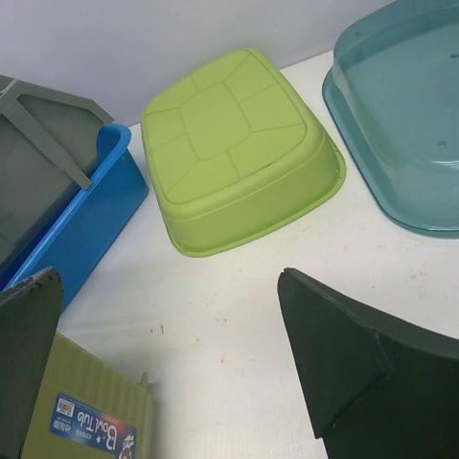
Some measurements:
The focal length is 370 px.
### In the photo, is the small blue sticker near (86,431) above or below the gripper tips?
The small blue sticker near (86,431) appears below the gripper tips in the photo.

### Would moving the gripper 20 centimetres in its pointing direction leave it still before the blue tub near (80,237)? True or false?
True

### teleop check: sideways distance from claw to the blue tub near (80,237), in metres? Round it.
Estimate: 0.14 metres to the left.

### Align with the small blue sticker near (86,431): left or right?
Left, I think.

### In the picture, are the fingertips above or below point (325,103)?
The fingertips appear below point (325,103) in the picture.

